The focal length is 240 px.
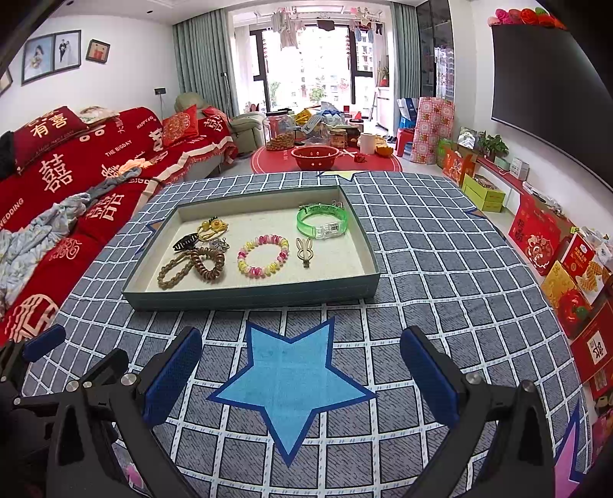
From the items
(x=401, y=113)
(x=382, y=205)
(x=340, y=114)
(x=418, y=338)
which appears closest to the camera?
(x=418, y=338)

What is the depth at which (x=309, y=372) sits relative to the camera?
0.595 feet

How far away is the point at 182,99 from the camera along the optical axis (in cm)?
194.6

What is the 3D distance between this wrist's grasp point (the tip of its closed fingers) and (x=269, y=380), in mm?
83

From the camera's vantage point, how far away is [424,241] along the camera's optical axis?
30.1 centimetres

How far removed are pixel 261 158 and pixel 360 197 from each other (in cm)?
79.6

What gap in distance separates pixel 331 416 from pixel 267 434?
0.05 meters

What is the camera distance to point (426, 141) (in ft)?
6.53

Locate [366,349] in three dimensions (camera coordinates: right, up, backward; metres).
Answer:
(0.059, -0.078, -0.193)

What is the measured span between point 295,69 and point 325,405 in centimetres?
486.3

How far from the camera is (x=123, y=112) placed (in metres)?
1.29

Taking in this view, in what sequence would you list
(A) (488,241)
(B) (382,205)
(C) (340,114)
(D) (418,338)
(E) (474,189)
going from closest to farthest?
(D) (418,338) → (A) (488,241) → (B) (382,205) → (C) (340,114) → (E) (474,189)

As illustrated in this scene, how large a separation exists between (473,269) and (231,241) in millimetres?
338

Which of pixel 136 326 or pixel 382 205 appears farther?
pixel 382 205

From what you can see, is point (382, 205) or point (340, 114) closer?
point (382, 205)

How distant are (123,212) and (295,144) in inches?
37.62

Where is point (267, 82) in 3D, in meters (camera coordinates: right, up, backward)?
(-0.626, 3.432, -3.516)

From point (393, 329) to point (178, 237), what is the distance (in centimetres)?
34.1

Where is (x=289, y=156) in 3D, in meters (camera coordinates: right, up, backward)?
(-0.051, 0.488, -1.021)

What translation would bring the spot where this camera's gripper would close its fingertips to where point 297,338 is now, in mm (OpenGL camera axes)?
(-3, -34, -78)

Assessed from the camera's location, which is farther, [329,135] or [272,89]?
[272,89]

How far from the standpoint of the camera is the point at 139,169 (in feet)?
3.59

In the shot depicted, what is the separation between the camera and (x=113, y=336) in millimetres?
208

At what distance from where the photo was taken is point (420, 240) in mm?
303

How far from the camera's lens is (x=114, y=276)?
0.29 meters

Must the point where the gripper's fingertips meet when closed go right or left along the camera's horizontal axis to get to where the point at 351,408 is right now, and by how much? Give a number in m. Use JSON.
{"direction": "right", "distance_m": 0.038}

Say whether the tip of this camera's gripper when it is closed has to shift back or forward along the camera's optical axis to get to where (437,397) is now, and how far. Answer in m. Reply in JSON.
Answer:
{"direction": "back", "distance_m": 0.072}
